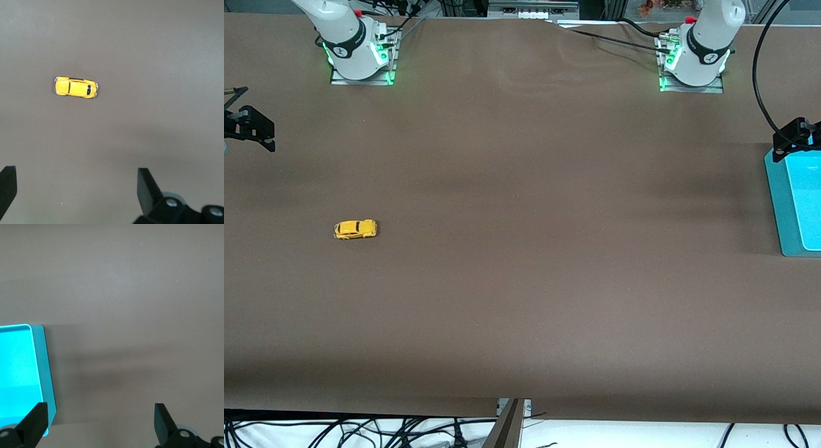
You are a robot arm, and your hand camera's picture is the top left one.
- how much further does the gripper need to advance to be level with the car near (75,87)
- 36 cm.
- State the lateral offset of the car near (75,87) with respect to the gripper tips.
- 3 cm to the left.
